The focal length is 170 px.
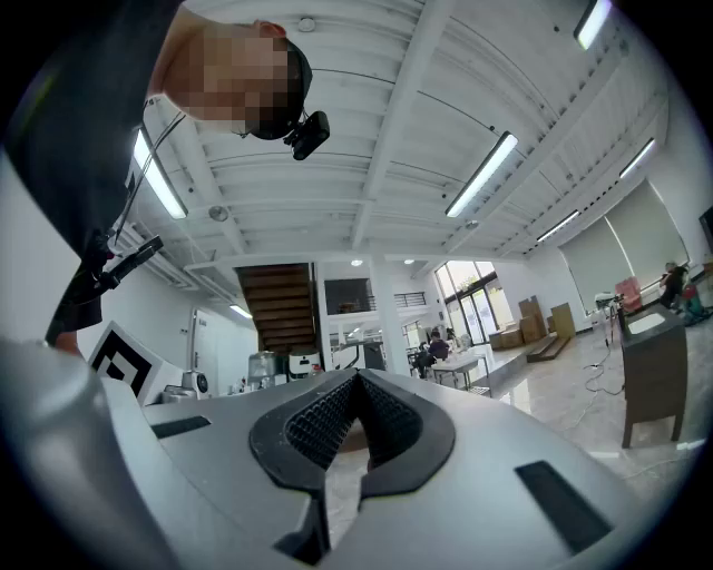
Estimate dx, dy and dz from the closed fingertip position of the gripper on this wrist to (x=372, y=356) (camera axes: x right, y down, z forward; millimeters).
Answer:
(232, 986, 2300)

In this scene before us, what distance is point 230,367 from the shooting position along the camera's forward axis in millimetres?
3497

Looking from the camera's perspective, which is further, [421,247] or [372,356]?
[421,247]

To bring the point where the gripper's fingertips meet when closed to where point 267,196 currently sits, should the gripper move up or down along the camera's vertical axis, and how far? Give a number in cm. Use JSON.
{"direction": "up", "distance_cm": 106.3}

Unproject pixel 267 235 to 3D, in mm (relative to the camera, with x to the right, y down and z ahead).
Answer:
(-1263, -737, 2145)

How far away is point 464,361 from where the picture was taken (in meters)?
2.05

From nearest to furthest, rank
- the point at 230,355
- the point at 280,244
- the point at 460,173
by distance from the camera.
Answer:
the point at 460,173, the point at 280,244, the point at 230,355

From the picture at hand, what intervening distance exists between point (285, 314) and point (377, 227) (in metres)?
2.29

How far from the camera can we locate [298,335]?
3.46m

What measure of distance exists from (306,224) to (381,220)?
3.429 feet

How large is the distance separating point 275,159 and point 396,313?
2267mm

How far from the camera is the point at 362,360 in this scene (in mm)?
2365

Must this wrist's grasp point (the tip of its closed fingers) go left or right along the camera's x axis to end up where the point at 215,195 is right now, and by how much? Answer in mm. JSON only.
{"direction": "left", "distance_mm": 1447}

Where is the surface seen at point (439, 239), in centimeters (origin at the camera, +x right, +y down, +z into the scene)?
(155.0, -90.7, 293.0)

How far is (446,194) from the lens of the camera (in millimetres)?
1905

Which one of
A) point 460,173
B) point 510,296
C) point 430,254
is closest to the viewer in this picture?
point 460,173

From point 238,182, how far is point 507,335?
264.36 inches

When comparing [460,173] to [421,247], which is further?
[421,247]

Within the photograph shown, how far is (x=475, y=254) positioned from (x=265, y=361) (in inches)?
184.25

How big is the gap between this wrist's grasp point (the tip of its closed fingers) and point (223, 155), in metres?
1.98

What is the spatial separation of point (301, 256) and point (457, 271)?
5598 millimetres

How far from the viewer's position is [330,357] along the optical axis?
2.10m

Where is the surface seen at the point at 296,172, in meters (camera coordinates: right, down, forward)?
(-0.599, -1.145, 1.412)

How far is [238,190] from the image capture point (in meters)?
1.43

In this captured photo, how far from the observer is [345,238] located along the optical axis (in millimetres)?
2533

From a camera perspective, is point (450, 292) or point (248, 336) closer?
point (248, 336)

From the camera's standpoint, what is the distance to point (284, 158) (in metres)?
1.25
